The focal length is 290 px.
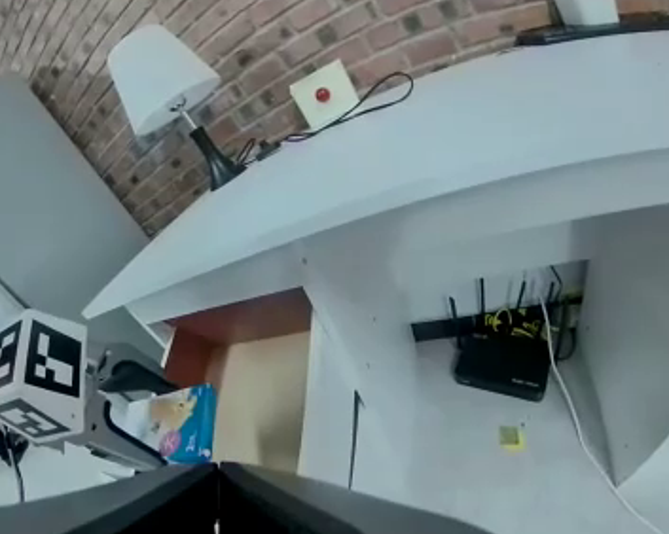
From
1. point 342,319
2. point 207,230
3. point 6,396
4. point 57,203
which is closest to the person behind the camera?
point 6,396

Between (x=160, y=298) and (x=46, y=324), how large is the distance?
225mm

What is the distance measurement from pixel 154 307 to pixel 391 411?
18.47 inches

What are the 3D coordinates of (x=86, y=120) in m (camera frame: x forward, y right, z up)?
(0.696, -0.760, 0.553)

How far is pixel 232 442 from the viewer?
14.68 inches

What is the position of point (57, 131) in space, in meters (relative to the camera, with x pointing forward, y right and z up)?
(0.631, -0.830, 0.512)

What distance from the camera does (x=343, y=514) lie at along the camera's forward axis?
0.057m

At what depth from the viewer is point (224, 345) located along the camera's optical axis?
50.8 cm

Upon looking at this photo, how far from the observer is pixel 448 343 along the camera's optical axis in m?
0.949

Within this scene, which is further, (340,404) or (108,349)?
(340,404)

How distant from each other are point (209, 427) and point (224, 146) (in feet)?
2.481

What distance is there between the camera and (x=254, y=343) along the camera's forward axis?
1.593ft

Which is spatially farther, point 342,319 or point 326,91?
point 326,91

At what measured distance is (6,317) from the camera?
39.5 cm

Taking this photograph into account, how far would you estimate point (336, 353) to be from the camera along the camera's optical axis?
13.68 inches

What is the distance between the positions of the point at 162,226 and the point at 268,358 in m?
0.777

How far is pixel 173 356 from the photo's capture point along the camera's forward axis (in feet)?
1.394

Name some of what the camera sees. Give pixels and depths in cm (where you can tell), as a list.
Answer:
- black router [506,364]
- box [175,421]: 23.9 cm
- lamp [156,76]: 43.4 cm
